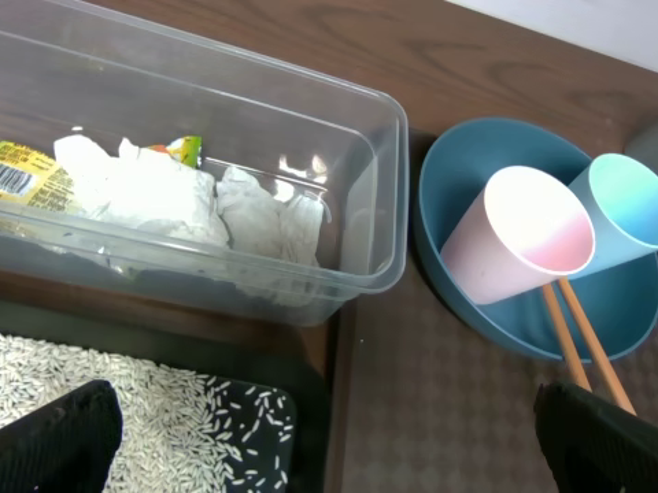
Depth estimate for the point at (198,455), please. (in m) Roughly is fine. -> 0.24 m
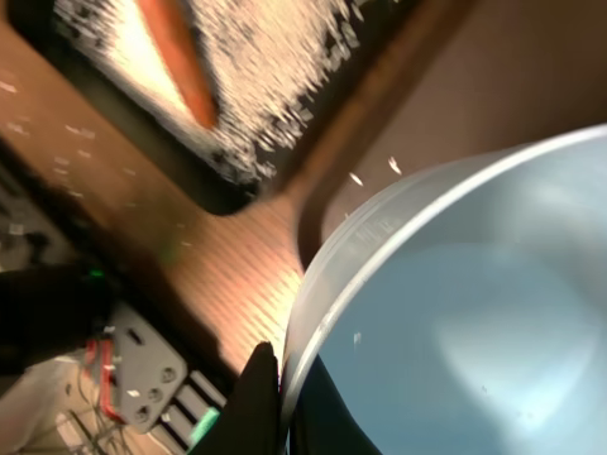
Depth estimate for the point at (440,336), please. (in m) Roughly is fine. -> 0.12 m
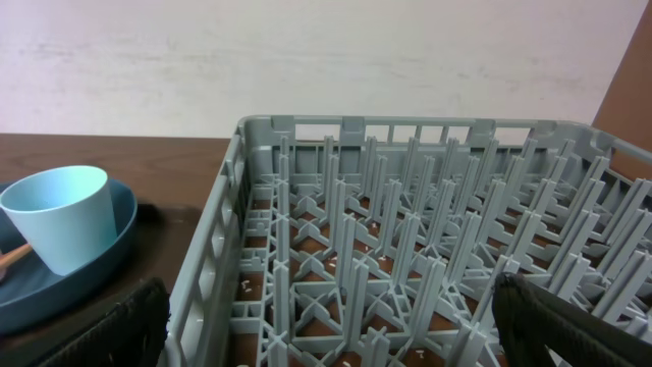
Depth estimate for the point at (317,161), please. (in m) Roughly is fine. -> 0.45 m
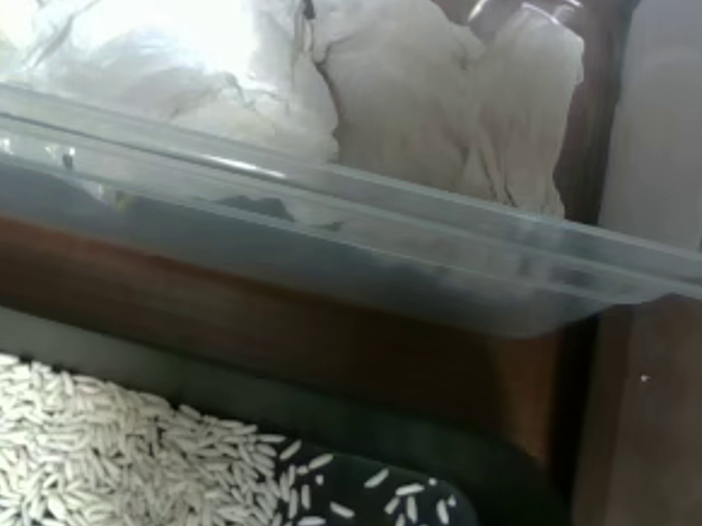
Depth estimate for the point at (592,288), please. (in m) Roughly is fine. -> 0.15 m
